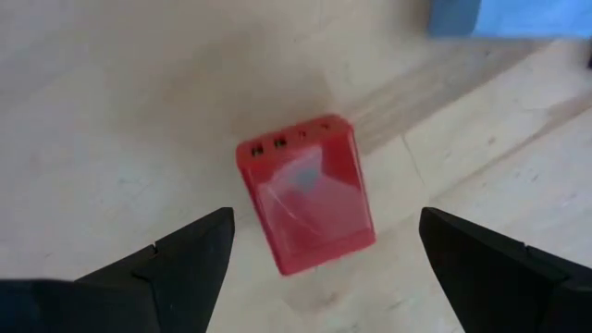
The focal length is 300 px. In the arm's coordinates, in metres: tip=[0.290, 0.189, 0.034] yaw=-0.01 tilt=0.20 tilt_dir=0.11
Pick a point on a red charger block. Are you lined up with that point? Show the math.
Red charger block: at (299, 162)
Going straight down, the gripper lands at: (322, 211)
Gap right in the picture ≈ -0.009 m
Gap up in the picture ≈ 0.020 m
Picture right, in the arm's axes = (cos(yaw), sin(yaw)) = (cos(-0.01), sin(-0.01)) = (1.000, -0.010)
Picture up, in the arm's axes = (-sin(yaw), cos(yaw)) = (0.010, 1.000)
Move = gap right * picture right + gap up * picture up = -0.009 * (1.000, -0.010) + 0.020 * (0.010, 1.000) = (-0.009, 0.020) m
Target = tip + move = (0.290, 0.189) + (-0.009, 0.020) = (0.281, 0.209) m
Length of the move = sqrt((-0.009)^2 + 0.020^2) = 0.022 m
Lined up (within 0.02 m)? 0.022 >= 0.02, so no
